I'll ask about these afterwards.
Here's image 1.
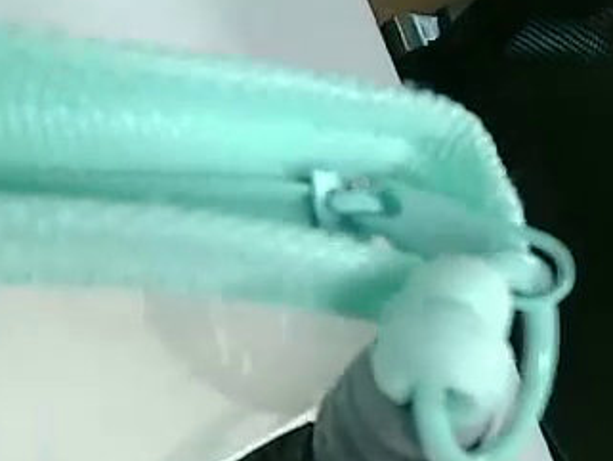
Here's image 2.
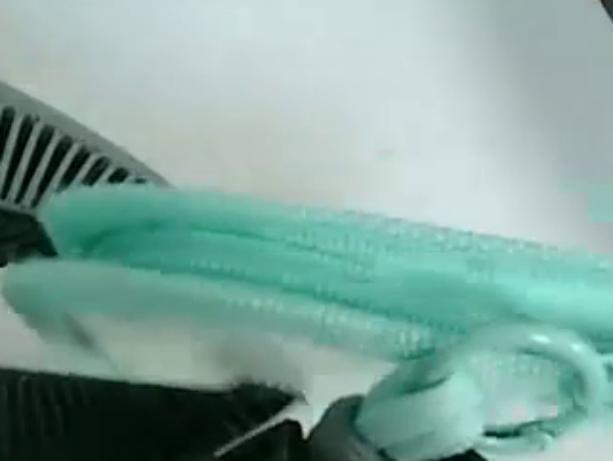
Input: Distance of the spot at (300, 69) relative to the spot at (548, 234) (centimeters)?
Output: Approx. 13.4 cm.
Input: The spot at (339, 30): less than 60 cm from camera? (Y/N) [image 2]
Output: Y.
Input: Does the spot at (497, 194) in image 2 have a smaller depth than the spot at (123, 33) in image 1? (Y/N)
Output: N.
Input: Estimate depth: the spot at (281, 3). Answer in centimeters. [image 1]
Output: Approx. 38.1 cm.
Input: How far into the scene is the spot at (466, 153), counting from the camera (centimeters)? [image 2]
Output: Approx. 39.5 cm.
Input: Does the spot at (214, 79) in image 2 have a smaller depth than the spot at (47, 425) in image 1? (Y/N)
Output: N.
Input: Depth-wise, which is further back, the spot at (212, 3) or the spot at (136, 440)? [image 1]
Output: The spot at (212, 3).
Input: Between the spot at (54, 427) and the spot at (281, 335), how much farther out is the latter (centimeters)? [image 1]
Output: Approx. 5.4 cm.
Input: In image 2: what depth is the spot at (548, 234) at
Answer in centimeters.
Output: Approx. 39.1 cm.
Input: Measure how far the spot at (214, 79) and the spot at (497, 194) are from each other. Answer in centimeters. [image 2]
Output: Approx. 13.4 cm.
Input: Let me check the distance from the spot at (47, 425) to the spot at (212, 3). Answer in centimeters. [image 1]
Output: Approx. 18.0 cm.
